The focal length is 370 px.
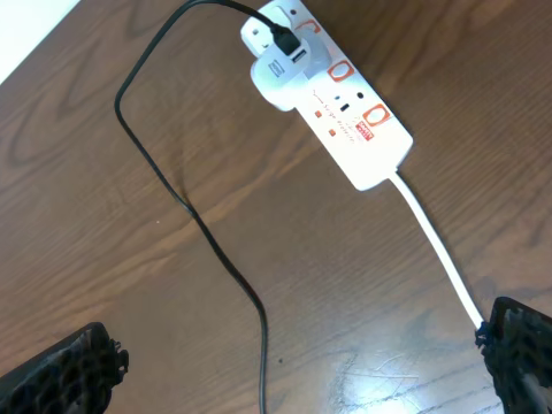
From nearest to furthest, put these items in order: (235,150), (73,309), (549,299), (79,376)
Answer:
(79,376) → (549,299) → (235,150) → (73,309)

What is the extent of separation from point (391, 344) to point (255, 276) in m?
0.144

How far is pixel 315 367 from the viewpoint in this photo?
1.177 feet

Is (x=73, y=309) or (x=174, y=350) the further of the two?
(x=73, y=309)

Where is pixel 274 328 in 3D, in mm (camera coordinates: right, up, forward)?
(-1, -121, 374)

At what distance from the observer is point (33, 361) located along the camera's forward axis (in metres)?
0.074

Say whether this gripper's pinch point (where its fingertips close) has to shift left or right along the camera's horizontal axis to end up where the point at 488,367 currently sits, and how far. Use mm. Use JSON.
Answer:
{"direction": "right", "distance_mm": 46}

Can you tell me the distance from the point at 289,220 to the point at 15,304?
0.388m

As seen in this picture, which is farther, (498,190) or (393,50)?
(393,50)

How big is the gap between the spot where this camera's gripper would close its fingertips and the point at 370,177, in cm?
25.2

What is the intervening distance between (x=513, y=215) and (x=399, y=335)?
0.143 m

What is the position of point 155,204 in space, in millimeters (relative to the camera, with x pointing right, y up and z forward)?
(-135, 3, 425)

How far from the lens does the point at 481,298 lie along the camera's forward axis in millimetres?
312

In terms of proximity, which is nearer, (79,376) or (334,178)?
(79,376)

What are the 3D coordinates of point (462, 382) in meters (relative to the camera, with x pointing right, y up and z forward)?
(0.161, -0.151, 0.315)

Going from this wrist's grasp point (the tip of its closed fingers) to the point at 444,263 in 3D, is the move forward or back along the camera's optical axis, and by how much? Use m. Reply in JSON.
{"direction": "forward", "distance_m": 0.225}

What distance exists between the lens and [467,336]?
315 mm

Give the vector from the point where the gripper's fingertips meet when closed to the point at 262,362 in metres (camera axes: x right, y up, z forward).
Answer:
(-0.015, -0.122, 0.280)

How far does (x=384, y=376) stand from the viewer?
0.337 metres

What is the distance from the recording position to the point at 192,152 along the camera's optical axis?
1.355 ft

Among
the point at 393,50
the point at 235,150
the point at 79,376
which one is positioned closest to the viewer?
the point at 79,376

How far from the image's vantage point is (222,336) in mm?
391

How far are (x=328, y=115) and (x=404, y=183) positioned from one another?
0.092 m

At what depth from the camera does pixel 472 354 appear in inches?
12.36

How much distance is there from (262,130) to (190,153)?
8.7 centimetres

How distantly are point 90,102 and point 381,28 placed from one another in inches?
13.79

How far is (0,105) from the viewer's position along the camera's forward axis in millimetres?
514
